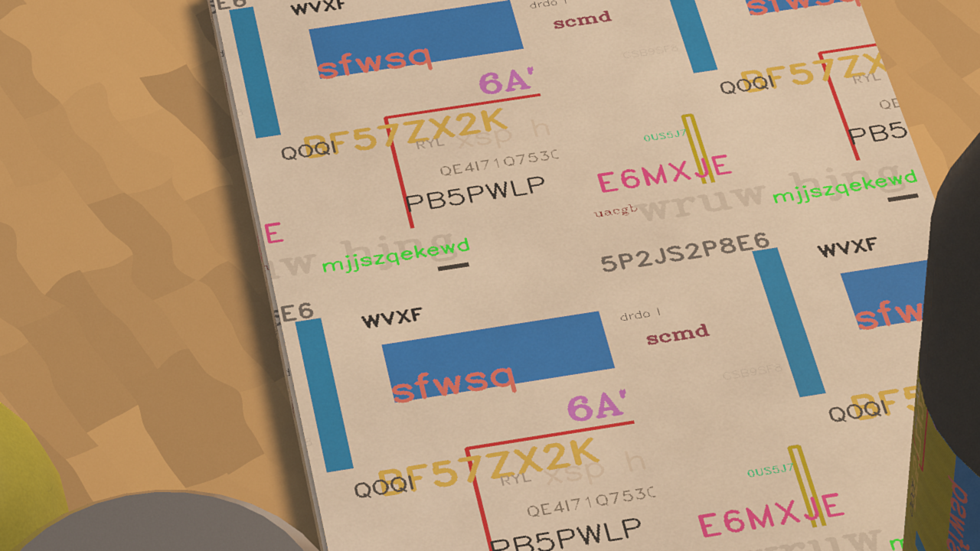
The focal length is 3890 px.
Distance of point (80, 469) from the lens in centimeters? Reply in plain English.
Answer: Point (80, 469) sits about 91 cm away.
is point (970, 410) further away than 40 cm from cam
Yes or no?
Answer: yes
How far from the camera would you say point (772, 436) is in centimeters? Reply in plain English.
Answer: Roughly 90 cm.
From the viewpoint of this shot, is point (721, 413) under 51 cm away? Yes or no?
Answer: no
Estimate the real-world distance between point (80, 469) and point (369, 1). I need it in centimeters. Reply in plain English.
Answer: The distance is about 16 cm.
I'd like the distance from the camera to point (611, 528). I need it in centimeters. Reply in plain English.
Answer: That's 89 cm.
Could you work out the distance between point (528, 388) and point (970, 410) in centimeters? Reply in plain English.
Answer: About 23 cm, straight-line.
